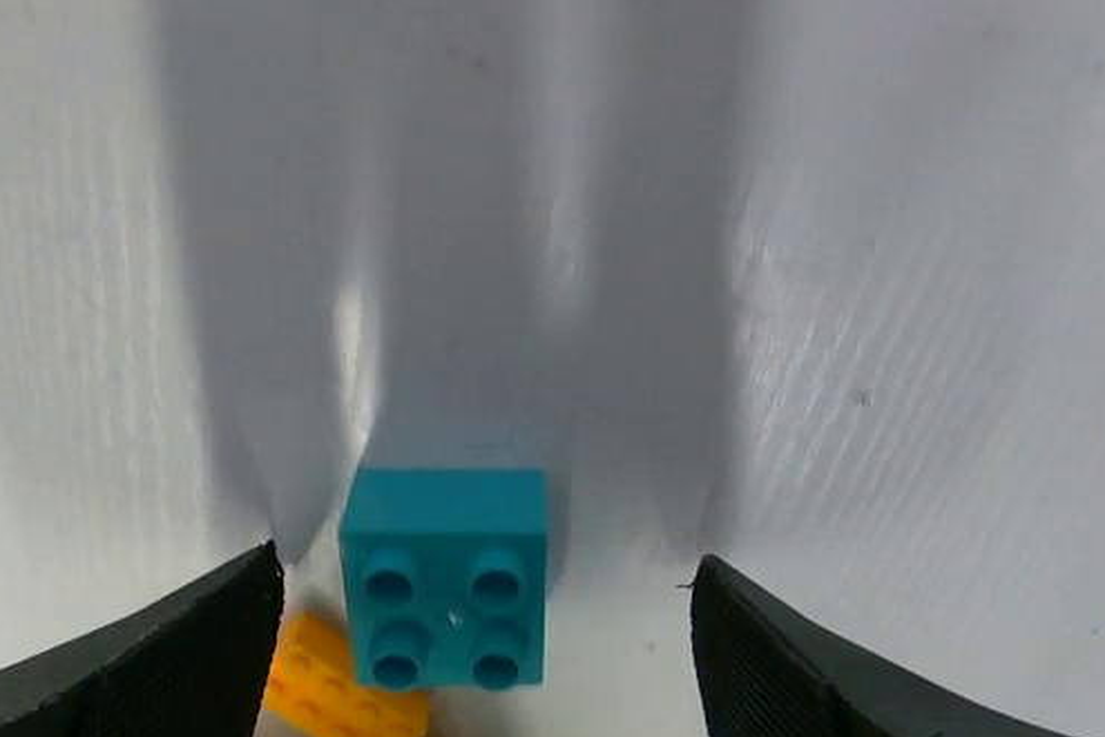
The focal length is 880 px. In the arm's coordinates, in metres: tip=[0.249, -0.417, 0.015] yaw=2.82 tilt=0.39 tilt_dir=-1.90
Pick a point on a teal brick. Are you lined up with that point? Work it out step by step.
Teal brick: pixel (447, 579)
Spot straight below the gripper: (480, 569)
Error right in the picture: about -0.004 m
Error up in the picture: about 0.006 m
Picture right, in the arm's axes = (cos(yaw), sin(yaw)) = (cos(2.82), sin(2.82)) = (-0.949, 0.316)
Picture up, in the arm's axes = (-sin(yaw), cos(yaw)) = (-0.316, -0.949)
Move = error right * picture right + error up * picture up = -0.004 * (-0.949, 0.316) + 0.006 * (-0.316, -0.949) = (0.002, -0.007) m
New position = tip + move = (0.249, -0.417) + (0.002, -0.007) = (0.251, -0.424) m
Distance to move = sqrt(0.002^2 + (-0.007)^2) = 0.007 m
Lined up (within 0.02 m)? 0.007 < 0.02, so yes
